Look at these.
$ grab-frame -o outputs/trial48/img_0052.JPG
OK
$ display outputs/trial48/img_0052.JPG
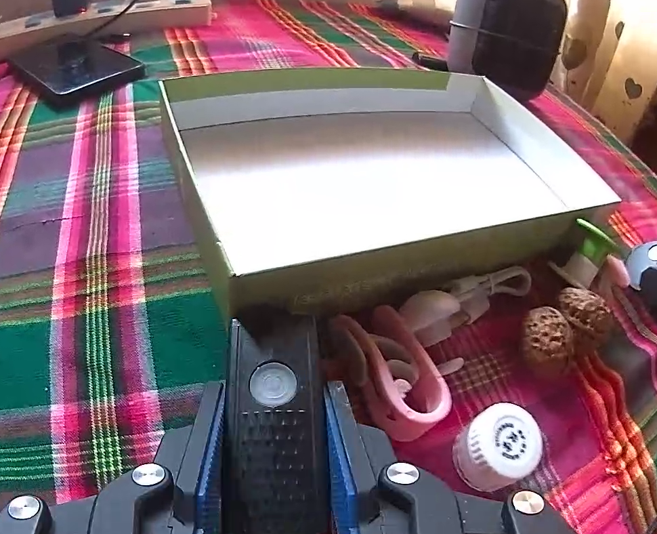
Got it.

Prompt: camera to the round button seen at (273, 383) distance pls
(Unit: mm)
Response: roughly 109 millimeters

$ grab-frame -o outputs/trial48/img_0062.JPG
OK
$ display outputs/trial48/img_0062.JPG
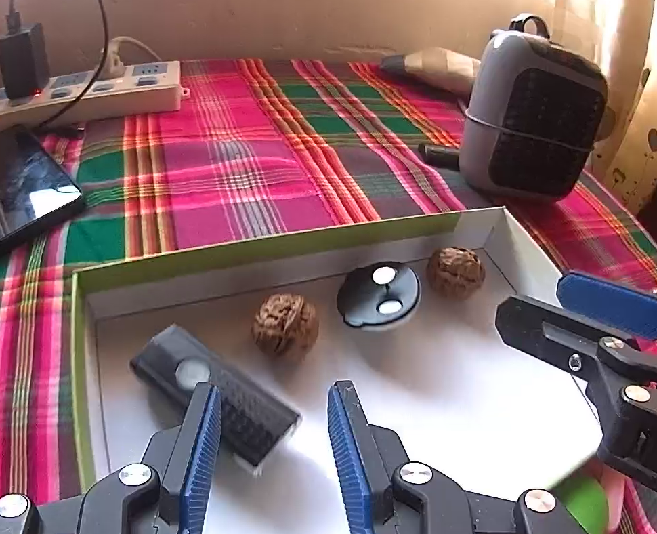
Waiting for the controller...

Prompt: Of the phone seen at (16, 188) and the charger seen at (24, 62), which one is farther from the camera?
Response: the charger

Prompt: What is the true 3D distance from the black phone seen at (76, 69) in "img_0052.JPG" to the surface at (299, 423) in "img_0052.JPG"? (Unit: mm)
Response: roughly 311 millimeters

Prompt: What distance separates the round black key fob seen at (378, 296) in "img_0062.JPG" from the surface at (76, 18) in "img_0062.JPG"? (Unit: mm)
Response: roughly 475 millimeters

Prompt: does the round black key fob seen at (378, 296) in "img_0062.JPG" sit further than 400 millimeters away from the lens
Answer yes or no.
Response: no

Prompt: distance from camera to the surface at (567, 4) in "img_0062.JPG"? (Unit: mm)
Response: roughly 416 millimeters

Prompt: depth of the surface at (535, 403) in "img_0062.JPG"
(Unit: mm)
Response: roughly 192 millimeters

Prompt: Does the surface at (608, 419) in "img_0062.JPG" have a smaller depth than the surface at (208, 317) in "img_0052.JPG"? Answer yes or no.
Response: yes

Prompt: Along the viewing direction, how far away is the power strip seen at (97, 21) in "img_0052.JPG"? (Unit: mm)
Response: roughly 325 millimeters

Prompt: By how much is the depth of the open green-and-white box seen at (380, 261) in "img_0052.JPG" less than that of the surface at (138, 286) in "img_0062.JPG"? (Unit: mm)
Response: 29 millimeters

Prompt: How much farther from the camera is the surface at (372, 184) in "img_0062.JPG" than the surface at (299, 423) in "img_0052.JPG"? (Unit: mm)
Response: 199 millimeters

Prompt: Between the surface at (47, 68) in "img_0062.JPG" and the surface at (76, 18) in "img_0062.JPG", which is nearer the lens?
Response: the surface at (47, 68) in "img_0062.JPG"

